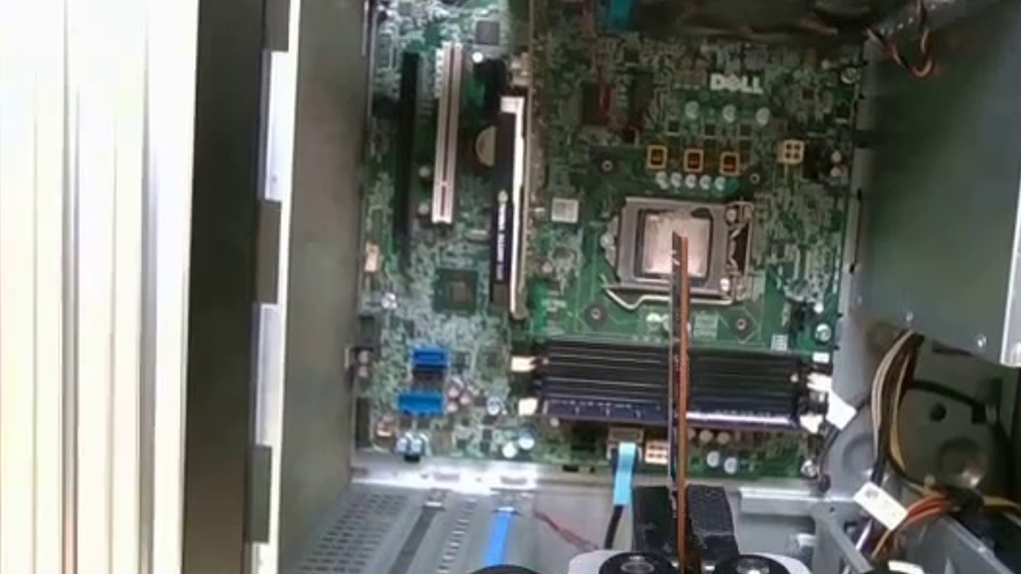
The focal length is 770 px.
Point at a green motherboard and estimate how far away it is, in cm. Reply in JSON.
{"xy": [715, 140], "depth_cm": 38.7}
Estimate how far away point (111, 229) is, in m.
0.395
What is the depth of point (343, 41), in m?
0.344
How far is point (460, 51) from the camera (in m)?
0.367
